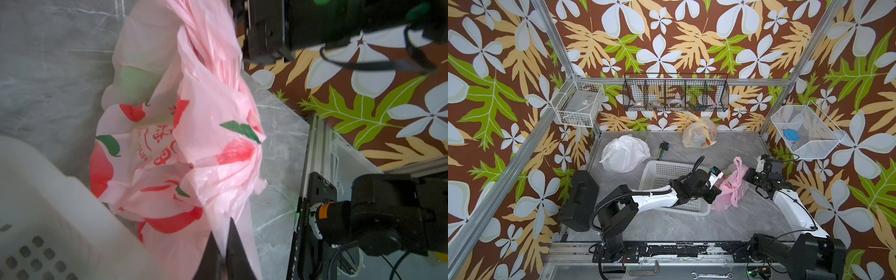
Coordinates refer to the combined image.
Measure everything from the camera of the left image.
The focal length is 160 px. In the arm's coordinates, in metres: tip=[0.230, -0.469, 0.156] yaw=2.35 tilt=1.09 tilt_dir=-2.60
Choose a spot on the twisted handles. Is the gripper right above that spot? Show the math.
Twisted handles: pixel (215, 56)
Spot straight below the gripper: (178, 237)
Error right in the picture ≈ -0.020 m, after correcting for the viewing angle (in raw pixels, the point is right of the landing spot)
Error up in the picture ≈ 0.105 m
Picture right, in the arm's axes = (cos(yaw), sin(yaw)) = (cos(2.35), sin(2.35)) = (-0.703, 0.711)
Picture up, in the arm's axes = (-sin(yaw), cos(yaw)) = (-0.711, -0.703)
Move = error right × picture right + error up × picture up = -0.020 × (-0.703, 0.711) + 0.105 × (-0.711, -0.703) = (-0.061, -0.088) m
Goal = tip + move = (0.230, -0.469) + (-0.061, -0.088) = (0.169, -0.557) m
Length of the move = √((-0.061)² + (-0.088)²) = 0.107 m
Lined up (within 0.02 m)? 0.107 ≥ 0.02, so no
